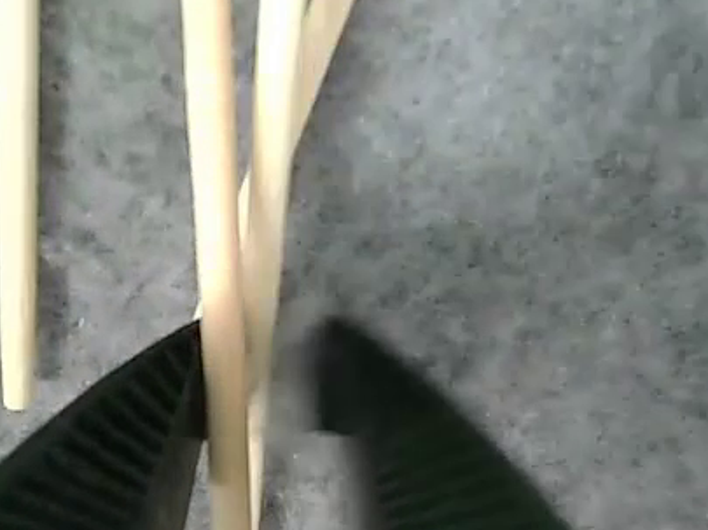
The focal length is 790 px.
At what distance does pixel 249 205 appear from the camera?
11.0cm

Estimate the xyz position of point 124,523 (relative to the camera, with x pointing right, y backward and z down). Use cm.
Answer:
(-2.5, -8.8, 2.8)

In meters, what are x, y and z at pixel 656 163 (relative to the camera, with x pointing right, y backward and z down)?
(0.046, -0.122, -0.015)

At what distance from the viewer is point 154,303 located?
126 mm

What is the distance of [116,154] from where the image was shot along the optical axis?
0.115 metres

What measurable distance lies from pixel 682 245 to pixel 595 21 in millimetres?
39

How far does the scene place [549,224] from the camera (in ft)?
0.411

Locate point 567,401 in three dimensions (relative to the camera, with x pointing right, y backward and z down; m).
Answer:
(0.036, -0.140, 0.023)

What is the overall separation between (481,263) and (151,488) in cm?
6.2

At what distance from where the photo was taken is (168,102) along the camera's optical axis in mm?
112

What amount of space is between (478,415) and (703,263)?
44mm

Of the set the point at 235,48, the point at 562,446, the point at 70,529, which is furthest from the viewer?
the point at 562,446

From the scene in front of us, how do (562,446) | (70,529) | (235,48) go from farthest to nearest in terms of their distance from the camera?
(562,446)
(235,48)
(70,529)

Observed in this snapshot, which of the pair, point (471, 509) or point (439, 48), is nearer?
point (471, 509)

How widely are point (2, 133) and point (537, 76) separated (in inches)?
3.03

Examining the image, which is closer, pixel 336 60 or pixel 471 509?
pixel 471 509

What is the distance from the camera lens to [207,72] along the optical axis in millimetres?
101

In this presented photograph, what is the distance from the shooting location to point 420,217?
0.123m

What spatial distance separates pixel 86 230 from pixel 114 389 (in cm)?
2.8

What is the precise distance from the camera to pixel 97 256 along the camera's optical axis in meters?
0.121

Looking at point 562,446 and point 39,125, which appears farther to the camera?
point 562,446

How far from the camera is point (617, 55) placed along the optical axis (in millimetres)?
115

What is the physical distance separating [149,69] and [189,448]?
0.176 ft
